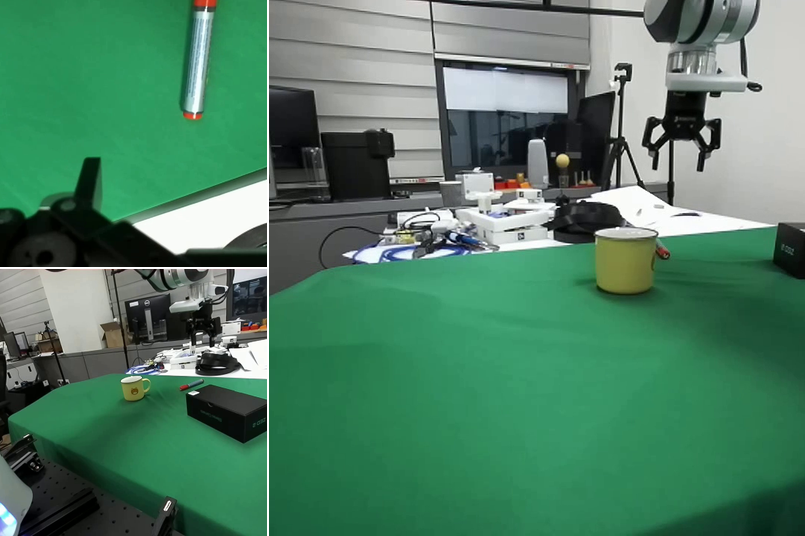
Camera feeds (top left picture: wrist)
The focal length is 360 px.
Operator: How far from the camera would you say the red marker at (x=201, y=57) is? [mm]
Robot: Approximately 292 millimetres.
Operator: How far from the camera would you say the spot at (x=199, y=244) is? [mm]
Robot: Approximately 395 millimetres.
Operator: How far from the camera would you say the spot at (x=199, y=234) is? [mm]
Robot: Approximately 389 millimetres.
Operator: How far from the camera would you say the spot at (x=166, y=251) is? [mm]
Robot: Approximately 88 millimetres.
